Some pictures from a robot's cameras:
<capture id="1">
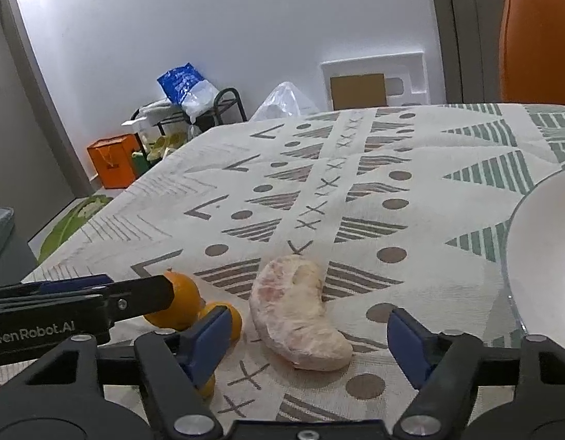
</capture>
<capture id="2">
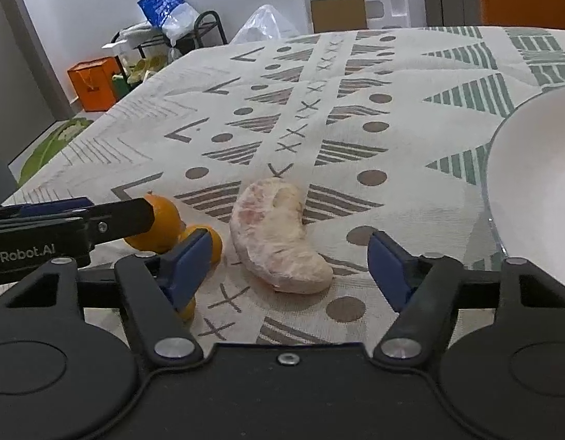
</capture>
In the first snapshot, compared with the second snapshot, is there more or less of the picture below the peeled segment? Less
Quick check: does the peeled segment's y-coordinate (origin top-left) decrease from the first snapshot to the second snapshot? Yes
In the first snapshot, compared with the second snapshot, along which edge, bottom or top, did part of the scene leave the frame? Bottom
